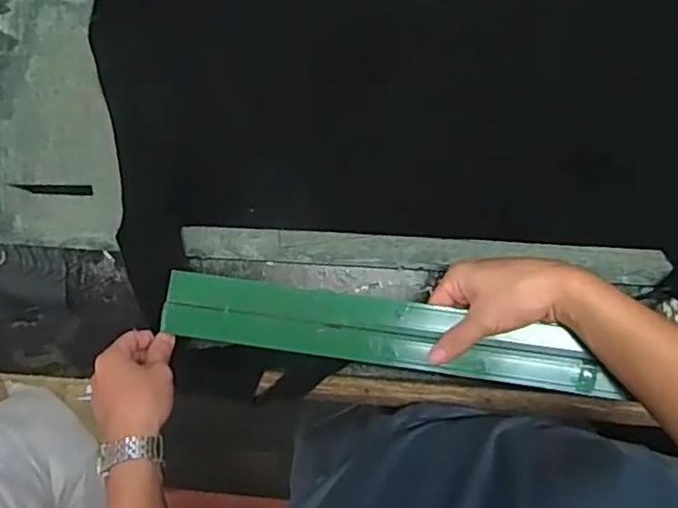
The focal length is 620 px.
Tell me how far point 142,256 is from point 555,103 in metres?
0.459

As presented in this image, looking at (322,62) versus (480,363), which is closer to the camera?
(480,363)

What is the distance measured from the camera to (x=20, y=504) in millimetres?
1339

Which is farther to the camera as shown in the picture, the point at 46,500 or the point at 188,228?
the point at 46,500

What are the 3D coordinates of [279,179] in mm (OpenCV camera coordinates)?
(-62, -78, 647)

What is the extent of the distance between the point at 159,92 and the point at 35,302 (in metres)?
0.260

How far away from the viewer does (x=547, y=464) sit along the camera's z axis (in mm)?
354

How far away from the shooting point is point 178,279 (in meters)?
0.625

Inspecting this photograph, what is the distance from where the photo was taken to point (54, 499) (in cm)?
144.2

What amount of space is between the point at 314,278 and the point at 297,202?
8.3 cm

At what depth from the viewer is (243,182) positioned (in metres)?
0.647

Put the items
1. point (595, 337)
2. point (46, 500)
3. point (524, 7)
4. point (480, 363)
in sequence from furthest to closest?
1. point (46, 500)
2. point (524, 7)
3. point (480, 363)
4. point (595, 337)

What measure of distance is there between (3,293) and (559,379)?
22.49 inches

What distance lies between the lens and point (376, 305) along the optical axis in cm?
58.8

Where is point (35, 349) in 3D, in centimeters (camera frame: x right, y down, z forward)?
(-32.8, 10.4, 67.3)

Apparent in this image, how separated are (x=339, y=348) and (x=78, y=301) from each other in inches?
11.30

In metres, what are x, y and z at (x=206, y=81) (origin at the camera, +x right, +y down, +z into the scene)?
(-0.139, -0.181, 0.651)

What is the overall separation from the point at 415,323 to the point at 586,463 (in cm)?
25.5

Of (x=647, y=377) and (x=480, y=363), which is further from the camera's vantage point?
(x=480, y=363)

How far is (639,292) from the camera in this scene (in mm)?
658

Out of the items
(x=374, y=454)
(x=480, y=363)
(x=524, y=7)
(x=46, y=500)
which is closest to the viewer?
(x=374, y=454)

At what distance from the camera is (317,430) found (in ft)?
2.380

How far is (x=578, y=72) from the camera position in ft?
2.096
